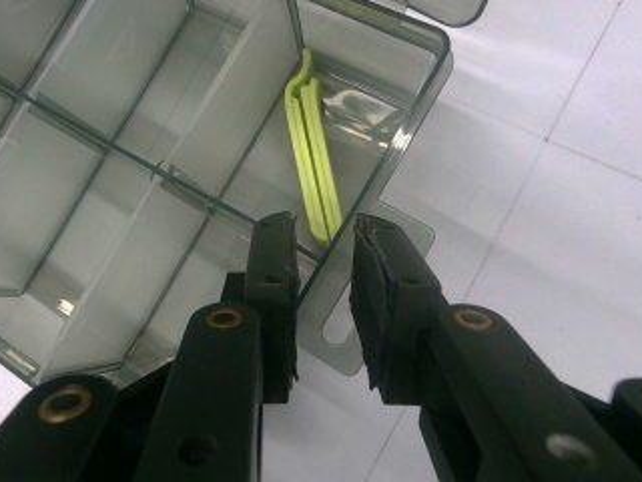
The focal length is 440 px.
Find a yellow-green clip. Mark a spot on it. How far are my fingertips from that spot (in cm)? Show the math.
Where the fingertips would meet: at (322, 266), depth ≈ 11.2 cm
Yellow-green clip: at (301, 87), depth ≈ 14.1 cm
Forward = object depth - fingertip depth = 14.1 - 11.2 = 2.9 cm
Right of the fingertips ≈ -0.4 cm
Down from the fingertips ≈ -5.6 cm
Distance = √(forward² + right² + down²) = √(2.9² + (-0.4)² + (-5.6)²) = 6.3 cm
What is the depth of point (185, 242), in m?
0.146
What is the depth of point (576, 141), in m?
0.138
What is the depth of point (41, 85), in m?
0.125
